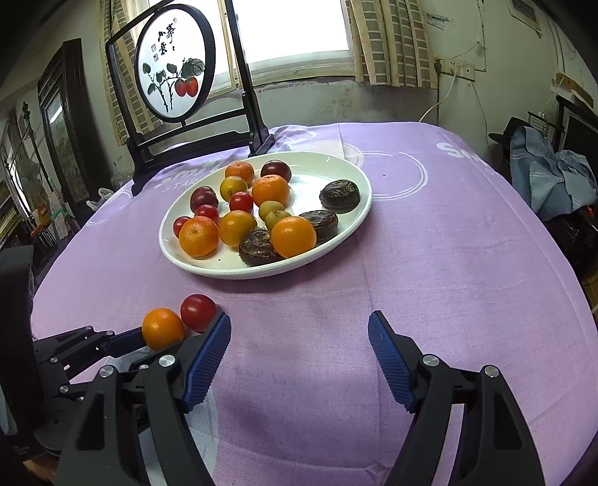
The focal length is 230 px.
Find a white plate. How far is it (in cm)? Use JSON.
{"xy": [314, 169], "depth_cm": 31.7}
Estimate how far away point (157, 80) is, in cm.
33.6
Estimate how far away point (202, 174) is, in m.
0.408
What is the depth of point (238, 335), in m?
0.168
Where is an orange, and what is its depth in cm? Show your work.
Pixel: (293, 233)
Edge pixels: (272, 244), (313, 227)
Size in the image = √((313 − 272)² + (244 − 227)²) = 44 px
Real size ≈ 3.5 cm
Distance from the camera = focal length × real size ÷ size in the image = 230 × 3.5 ÷ 44 = 18.3 cm
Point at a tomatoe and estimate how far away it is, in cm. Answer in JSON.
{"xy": [198, 309], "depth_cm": 16.3}
